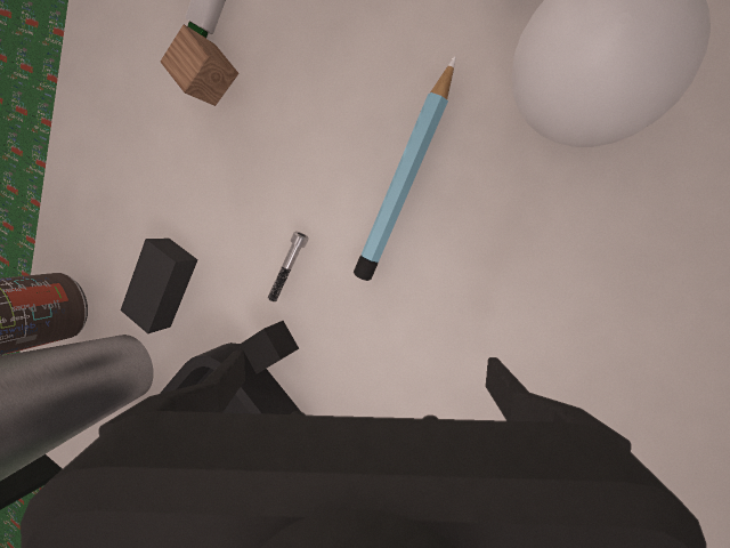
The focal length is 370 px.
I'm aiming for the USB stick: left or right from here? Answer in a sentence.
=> Relative to the end effector, the USB stick falls on the left.
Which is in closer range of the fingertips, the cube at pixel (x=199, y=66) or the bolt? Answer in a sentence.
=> In the comparison of the cube at pixel (x=199, y=66) and the bolt, the gripper's nearest is the bolt.
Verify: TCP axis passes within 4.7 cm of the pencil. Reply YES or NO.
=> NO
